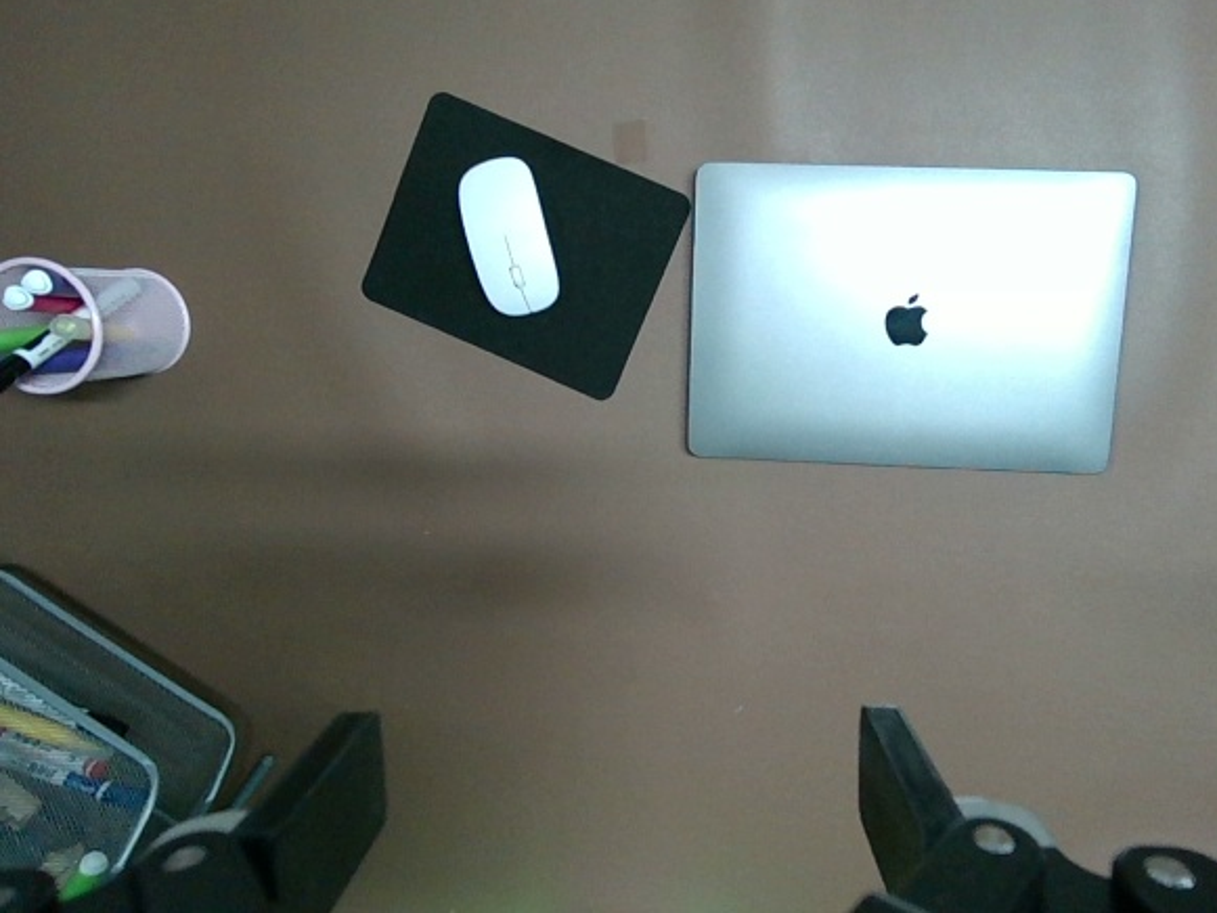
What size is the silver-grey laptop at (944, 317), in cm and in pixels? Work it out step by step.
Actual size: about 30.0 cm
Opposite edges: (691, 310), (1120, 323)
Apparent size = sqrt((1120 - 691)^2 + (323 - 310)^2) = 429 px
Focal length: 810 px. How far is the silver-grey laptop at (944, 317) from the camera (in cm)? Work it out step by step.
Depth = focal length * actual size / apparent size = 810 * 30.0 / 429 = 56.6 cm
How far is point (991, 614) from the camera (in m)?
0.60
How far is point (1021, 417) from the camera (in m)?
0.58
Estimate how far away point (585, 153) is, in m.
0.58
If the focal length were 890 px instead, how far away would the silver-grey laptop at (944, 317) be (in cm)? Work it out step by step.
Depth = focal length * actual size / apparent size = 890 * 30.0 / 429 = 62.2 cm
